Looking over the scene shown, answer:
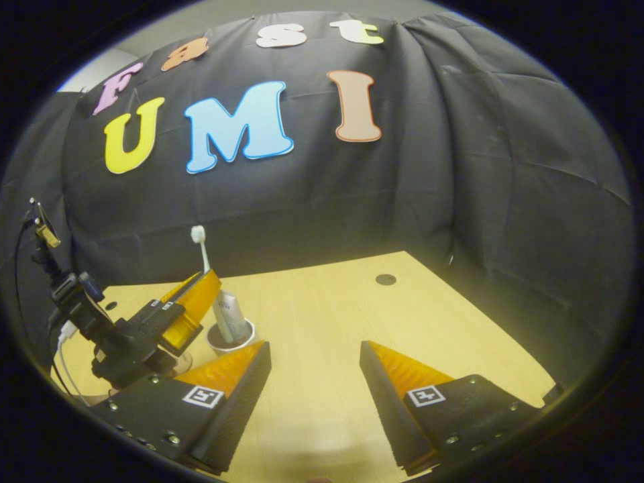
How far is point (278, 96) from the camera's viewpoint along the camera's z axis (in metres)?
0.513

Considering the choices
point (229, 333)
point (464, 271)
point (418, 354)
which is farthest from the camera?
point (464, 271)

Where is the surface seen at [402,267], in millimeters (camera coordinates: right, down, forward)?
(226, 81, 574)

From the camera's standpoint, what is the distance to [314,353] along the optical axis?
0.310 m

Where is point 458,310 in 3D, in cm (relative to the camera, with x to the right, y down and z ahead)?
(28.5, 16.0, 36.2)

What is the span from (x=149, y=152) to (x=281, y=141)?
1.503 feet

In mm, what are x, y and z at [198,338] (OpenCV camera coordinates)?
(-240, 214, 333)

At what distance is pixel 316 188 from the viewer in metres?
0.623

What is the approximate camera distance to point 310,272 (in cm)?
58.9

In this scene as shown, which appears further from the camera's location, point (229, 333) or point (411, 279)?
point (411, 279)

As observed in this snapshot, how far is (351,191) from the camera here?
0.643 meters

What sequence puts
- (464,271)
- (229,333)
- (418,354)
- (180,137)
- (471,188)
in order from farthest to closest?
(464,271) > (471,188) > (180,137) > (418,354) > (229,333)

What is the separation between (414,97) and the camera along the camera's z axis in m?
0.549

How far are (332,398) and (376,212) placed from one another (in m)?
0.593

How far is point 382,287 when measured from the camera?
489 mm

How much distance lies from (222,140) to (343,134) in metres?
0.365

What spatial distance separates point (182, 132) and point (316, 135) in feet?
1.410

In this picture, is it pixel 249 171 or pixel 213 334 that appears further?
pixel 249 171

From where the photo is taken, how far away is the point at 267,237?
0.641 m

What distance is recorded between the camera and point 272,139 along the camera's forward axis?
55.7 cm

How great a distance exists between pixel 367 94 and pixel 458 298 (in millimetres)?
719

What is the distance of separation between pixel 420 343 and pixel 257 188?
0.589 m

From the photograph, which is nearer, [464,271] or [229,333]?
[229,333]
